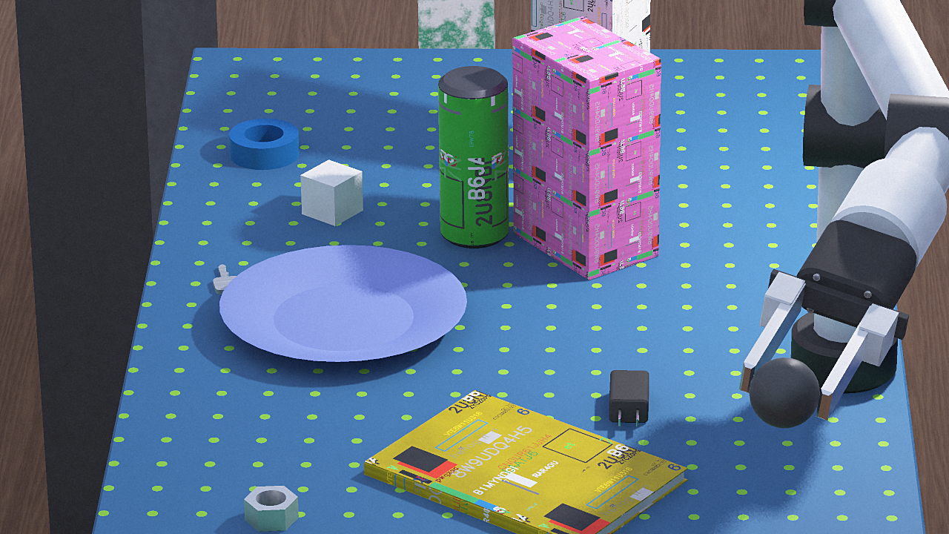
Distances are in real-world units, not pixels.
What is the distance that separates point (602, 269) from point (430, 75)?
1.273 feet

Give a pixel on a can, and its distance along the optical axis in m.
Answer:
(474, 156), 3.212 m

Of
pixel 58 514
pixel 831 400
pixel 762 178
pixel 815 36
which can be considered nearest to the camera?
pixel 831 400

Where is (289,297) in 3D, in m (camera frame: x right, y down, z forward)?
(-0.139, 0.023, 3.176)

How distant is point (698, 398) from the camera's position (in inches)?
119.72

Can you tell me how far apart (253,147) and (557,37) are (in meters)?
0.31

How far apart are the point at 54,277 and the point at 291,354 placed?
1.33m

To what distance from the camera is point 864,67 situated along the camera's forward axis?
2838mm

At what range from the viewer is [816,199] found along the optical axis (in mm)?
3322

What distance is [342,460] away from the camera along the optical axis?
2967 mm

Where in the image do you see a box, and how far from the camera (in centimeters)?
(586, 147), 315.4 centimeters

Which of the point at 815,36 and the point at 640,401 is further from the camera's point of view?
the point at 815,36

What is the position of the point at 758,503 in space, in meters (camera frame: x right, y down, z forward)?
(0.196, 0.163, 2.909)

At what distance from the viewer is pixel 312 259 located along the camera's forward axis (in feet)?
10.53

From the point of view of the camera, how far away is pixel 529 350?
310.7 cm

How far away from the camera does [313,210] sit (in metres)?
3.30

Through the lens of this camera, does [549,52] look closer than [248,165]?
Yes

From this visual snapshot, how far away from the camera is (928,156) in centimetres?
273.3

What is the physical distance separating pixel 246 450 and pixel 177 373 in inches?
4.96
